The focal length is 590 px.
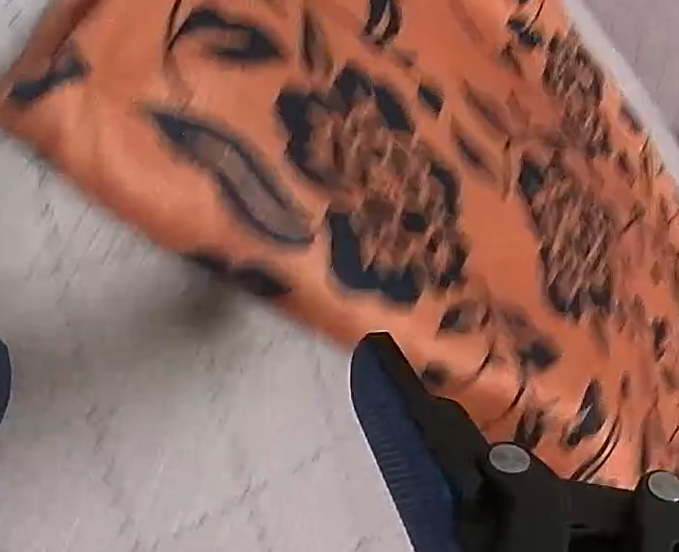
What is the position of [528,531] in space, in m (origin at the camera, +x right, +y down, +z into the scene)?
(0.027, 0.034, 0.072)

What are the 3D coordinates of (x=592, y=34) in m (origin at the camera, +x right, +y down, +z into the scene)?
(0.246, -0.204, 0.478)

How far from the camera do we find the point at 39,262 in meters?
0.127

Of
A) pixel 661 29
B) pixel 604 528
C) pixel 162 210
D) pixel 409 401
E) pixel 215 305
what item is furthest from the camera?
pixel 661 29

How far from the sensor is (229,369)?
0.156 m

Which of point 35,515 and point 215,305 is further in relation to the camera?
point 215,305

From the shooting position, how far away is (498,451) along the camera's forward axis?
0.288 feet

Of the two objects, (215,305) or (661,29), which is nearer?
(215,305)

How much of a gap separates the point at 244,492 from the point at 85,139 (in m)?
0.100

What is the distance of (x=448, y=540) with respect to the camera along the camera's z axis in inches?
3.05

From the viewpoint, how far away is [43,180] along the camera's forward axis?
0.431 feet

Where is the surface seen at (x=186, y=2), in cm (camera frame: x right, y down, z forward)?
(-3.5, -6.6, 12.7)

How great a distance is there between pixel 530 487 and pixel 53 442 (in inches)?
4.00

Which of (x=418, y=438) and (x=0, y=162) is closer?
(x=418, y=438)

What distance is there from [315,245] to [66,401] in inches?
2.71

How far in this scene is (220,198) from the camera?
4.95 inches

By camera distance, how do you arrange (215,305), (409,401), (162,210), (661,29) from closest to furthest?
1. (409,401)
2. (162,210)
3. (215,305)
4. (661,29)

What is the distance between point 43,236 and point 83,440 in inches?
2.00

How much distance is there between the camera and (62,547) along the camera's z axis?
0.117 m

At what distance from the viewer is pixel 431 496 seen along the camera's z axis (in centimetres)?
8.5

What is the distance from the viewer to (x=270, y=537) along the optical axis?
0.508 ft

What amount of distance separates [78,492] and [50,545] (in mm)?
15

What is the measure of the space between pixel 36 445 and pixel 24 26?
11.3 centimetres
